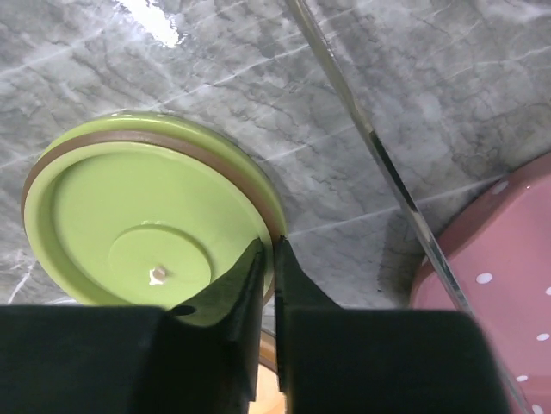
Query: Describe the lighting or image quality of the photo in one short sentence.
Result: The photo is brightly lit but slightly soft, with a glare spot near the top left.
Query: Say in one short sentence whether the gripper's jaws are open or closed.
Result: The gripper's jaws are closed or very nearly closed.
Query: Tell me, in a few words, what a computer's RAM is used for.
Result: Temporarily storing data in active use.
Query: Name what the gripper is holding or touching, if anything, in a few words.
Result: The edge of the green lid.
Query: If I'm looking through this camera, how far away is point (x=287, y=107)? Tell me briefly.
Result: From the viewpoint of this photo, point (x=287, y=107) is 12.4cm away.
